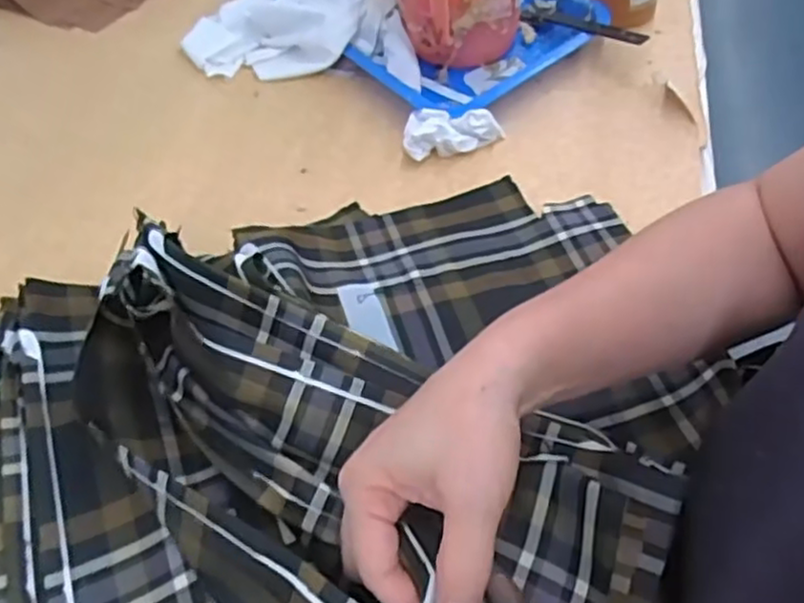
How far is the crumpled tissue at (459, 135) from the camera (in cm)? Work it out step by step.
Endpoints: (402, 142), (501, 127)
Physical size ~ 8.3 cm
Apparent size = sqrt((501 - 402)**2 + (142 - 127)**2) = 100 px
Focal length ~ 700 px
Distance = focal length * physical size / apparent size = 700 * 8.3 / 100 = 58.1 cm
